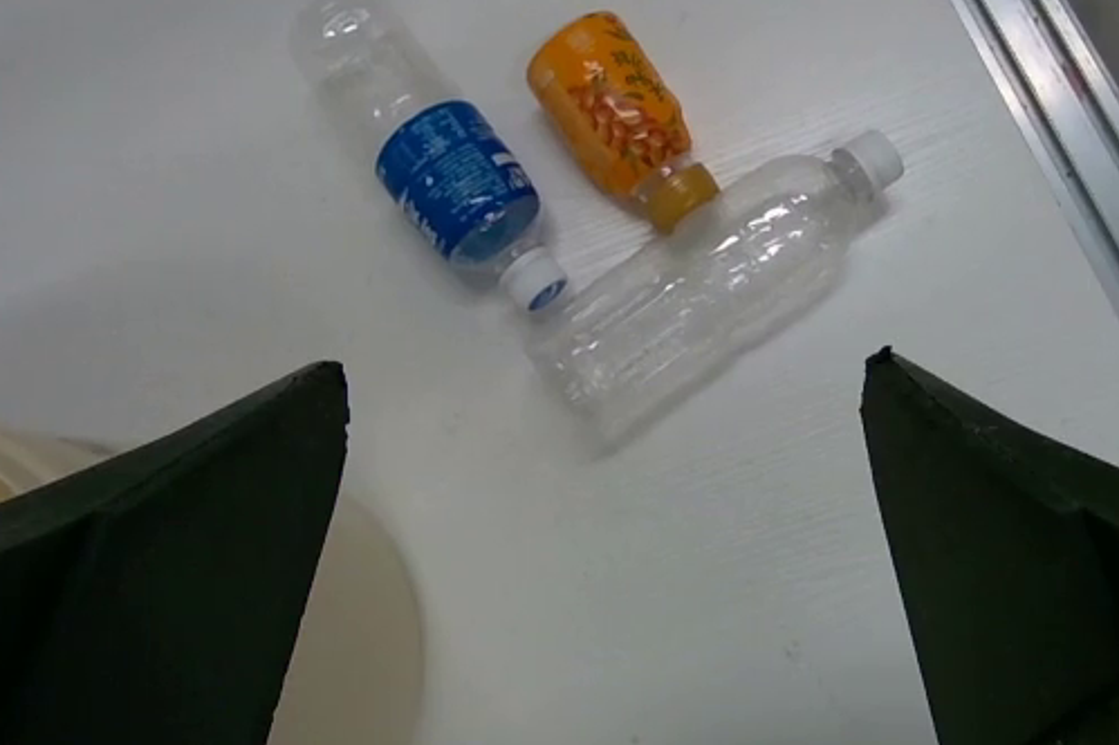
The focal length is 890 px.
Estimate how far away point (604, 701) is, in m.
0.440
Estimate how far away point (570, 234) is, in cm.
50.0
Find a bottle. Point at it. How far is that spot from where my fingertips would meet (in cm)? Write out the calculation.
Where the fingertips would meet: pixel (603, 377), depth ≈ 14.9 cm
Bottle: pixel (442, 164), depth ≈ 45.1 cm
Ahead = object depth - fingertip depth = 45.1 - 14.9 = 30.2 cm
Right of the fingertips ≈ -9.2 cm
Down from the fingertips ≈ -6.9 cm
Straight-line distance = sqrt(ahead^2 + right^2 + down^2) = sqrt(30.2^2 + (-9.2)^2 + (-6.9)^2) = 32.3 cm
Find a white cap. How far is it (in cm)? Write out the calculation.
Position in the image: (532, 279)
Edges: (514, 301), (555, 259)
Size in pixels = sqrt((555 - 514)^2 + (301 - 259)^2) = 59 px
Real size ≈ 3.0 cm
Depth = focal length * real size / size in pixels = 890 * 3.0 / 59 = 45.3 cm
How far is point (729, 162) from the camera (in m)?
0.499
